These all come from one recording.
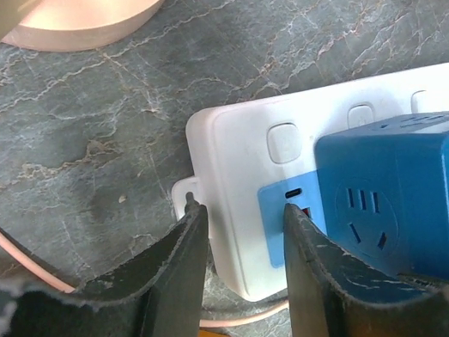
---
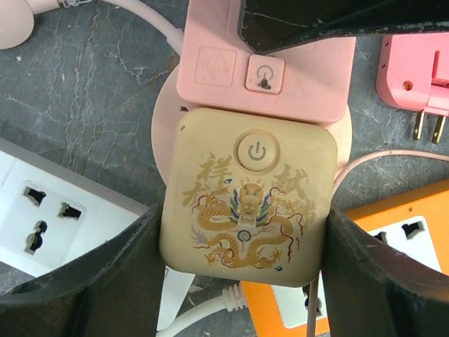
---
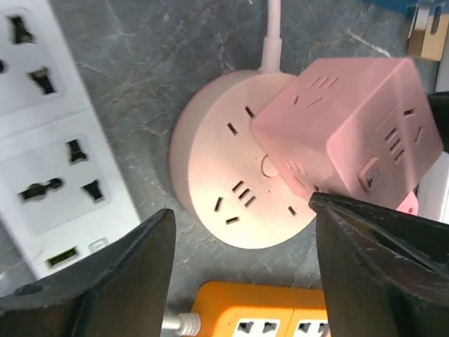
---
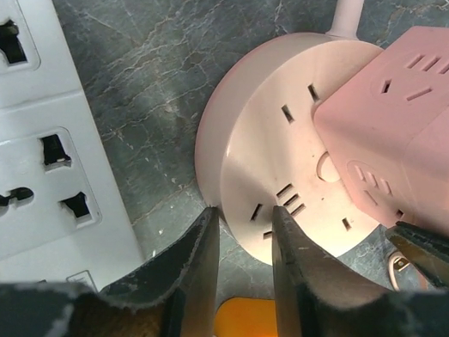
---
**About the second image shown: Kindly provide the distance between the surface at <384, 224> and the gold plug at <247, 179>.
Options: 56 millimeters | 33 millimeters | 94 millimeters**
94 millimeters

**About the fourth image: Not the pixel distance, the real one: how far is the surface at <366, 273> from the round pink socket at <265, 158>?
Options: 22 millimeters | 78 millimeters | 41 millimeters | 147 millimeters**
147 millimeters

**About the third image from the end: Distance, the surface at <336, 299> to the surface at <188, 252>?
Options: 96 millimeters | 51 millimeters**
51 millimeters

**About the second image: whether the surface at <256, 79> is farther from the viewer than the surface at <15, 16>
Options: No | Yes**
No

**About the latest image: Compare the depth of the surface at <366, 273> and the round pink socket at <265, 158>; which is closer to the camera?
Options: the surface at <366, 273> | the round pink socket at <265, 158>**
the round pink socket at <265, 158>

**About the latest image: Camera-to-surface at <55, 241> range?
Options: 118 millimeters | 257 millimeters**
118 millimeters

